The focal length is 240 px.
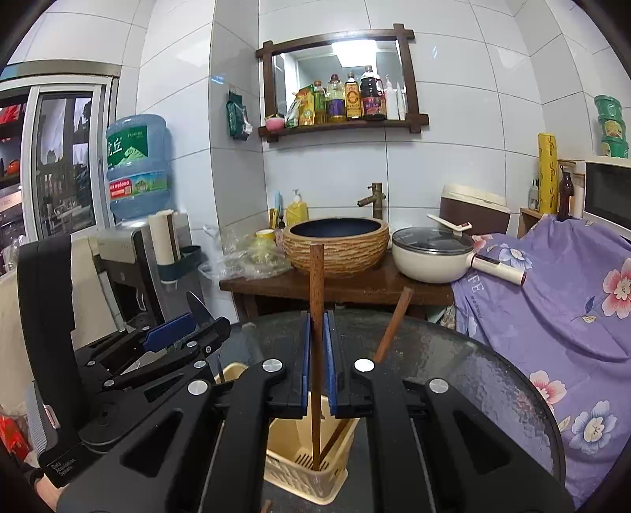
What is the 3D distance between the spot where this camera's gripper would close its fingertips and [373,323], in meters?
0.46

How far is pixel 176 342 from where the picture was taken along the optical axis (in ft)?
0.56

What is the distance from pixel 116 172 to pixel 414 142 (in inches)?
47.07

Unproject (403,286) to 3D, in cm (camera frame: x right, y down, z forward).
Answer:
(26.6, 9.6, 69.9)

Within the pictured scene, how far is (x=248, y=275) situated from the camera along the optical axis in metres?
0.85

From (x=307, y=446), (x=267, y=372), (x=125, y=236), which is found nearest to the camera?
(x=267, y=372)

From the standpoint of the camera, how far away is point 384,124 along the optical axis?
865 millimetres

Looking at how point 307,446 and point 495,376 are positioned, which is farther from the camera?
point 495,376

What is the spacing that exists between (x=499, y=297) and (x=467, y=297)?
0.347ft

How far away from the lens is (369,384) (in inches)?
2.81

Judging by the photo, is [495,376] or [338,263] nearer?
[495,376]

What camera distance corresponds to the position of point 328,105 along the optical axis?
89.3 cm

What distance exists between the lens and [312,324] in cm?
11.9

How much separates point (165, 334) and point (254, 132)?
3.543 ft

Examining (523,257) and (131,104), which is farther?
(131,104)

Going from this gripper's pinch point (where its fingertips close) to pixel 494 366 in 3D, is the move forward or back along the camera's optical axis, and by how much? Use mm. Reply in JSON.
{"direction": "forward", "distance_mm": 205}

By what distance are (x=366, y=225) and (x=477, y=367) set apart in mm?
696

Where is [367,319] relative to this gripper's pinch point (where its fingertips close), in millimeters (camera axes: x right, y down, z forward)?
(125, 121, 435)

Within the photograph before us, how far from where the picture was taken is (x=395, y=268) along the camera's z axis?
823 millimetres

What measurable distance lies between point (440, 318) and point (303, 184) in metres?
0.83

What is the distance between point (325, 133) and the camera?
1014mm

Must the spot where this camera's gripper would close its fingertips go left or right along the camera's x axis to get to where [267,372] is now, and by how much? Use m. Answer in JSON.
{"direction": "left", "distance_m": 0.017}

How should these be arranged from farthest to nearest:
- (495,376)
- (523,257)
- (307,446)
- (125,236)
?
1. (125,236)
2. (523,257)
3. (495,376)
4. (307,446)

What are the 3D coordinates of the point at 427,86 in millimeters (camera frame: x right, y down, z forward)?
(502, -753, 812)

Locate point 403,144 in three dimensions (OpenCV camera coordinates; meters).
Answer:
(0.385, -0.483, 0.939)

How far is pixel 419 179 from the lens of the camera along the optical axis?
970mm

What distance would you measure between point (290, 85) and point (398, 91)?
52.2cm
